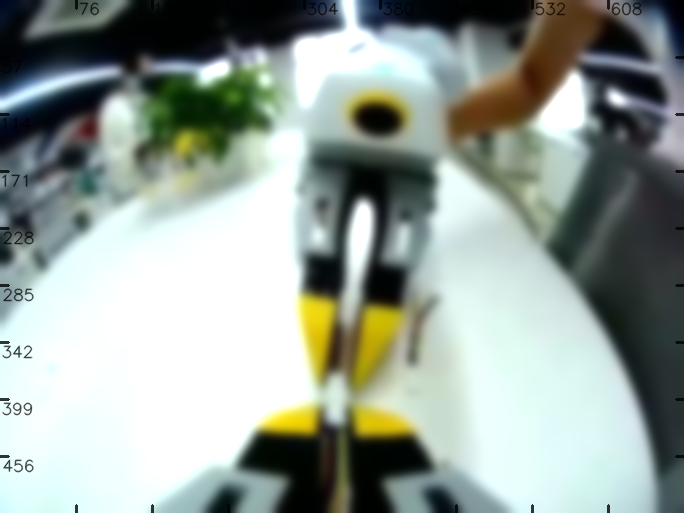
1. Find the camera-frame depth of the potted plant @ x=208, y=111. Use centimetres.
approximately 47 cm
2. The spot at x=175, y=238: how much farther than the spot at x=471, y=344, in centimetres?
approximately 22 cm
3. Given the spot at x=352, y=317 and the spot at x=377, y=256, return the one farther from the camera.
the spot at x=352, y=317
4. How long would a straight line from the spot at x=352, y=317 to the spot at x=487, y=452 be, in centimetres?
approximately 14 cm
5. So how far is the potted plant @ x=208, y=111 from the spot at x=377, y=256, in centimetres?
approximately 55 cm
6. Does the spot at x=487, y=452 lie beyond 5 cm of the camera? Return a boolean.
true
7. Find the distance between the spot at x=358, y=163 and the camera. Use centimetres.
approximately 15 cm
